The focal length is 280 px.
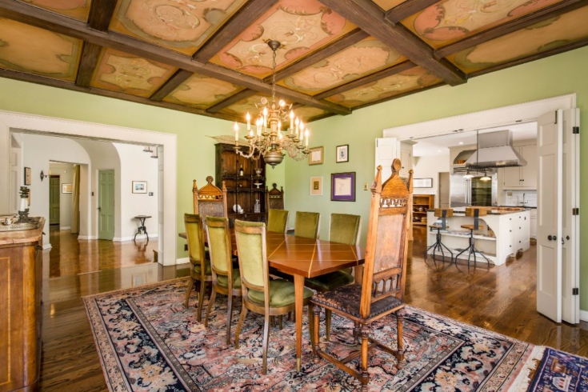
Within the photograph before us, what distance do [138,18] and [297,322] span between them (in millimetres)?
2808

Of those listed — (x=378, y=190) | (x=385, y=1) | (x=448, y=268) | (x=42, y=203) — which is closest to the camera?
(x=378, y=190)

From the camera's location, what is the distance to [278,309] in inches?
82.9

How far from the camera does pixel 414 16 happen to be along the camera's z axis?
7.75 feet

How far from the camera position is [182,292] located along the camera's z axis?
141 inches

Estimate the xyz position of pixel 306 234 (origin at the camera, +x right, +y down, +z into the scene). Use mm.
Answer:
(167, 506, 3656)

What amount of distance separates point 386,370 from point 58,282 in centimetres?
441

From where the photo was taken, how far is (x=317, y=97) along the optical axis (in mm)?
4395

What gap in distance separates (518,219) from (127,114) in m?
7.49

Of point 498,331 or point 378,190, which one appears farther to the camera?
point 498,331

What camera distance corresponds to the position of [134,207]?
792 cm

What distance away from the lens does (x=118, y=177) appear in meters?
7.68

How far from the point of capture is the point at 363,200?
4879 mm

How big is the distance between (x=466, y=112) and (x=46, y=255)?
7808 millimetres

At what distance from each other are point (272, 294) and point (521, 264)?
509 cm

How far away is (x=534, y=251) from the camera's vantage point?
606 cm

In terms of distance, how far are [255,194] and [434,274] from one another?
3688 mm

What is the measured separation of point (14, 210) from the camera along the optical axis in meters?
3.92

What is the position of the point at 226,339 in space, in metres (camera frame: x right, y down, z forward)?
(-0.58, 1.23, 2.40)

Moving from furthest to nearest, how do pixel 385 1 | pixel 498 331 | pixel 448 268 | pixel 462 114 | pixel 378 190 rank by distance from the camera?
pixel 448 268 > pixel 462 114 > pixel 498 331 > pixel 385 1 > pixel 378 190

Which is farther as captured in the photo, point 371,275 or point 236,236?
point 236,236

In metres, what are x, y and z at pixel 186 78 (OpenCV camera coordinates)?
(-1.38, -1.51, 3.59)

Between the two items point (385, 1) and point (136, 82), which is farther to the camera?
point (136, 82)
